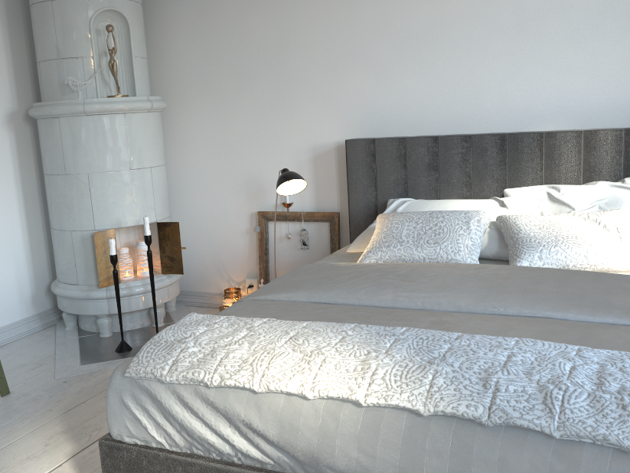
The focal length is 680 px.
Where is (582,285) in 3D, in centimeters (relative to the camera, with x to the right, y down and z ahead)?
(87, 16, 224)

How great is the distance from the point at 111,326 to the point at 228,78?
1612mm

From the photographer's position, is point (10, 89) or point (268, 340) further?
point (10, 89)

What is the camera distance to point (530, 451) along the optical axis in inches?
56.1

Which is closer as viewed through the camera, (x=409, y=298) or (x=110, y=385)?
(x=110, y=385)

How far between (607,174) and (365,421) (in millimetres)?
2097

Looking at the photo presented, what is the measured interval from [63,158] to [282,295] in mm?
1872

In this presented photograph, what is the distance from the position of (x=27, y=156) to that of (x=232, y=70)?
4.37 ft

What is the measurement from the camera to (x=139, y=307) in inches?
152

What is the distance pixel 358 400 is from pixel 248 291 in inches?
106

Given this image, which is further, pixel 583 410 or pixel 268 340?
pixel 268 340

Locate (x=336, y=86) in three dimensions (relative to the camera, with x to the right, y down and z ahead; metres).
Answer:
(0.12, -0.83, 3.77)

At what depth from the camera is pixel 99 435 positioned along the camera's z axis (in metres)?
2.66

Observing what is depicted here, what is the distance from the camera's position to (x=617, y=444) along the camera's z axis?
136cm

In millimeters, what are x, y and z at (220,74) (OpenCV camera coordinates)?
(-566, -972, 4054)

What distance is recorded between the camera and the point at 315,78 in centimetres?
381

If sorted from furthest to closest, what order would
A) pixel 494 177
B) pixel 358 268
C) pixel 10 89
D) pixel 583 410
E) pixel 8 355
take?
pixel 10 89
pixel 8 355
pixel 494 177
pixel 358 268
pixel 583 410

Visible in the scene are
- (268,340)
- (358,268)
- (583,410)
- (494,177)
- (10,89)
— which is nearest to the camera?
(583,410)

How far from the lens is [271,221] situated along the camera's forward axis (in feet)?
13.5

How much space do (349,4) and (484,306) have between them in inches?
83.1

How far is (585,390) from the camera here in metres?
1.48

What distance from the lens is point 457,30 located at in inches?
136

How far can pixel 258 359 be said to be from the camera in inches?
69.7
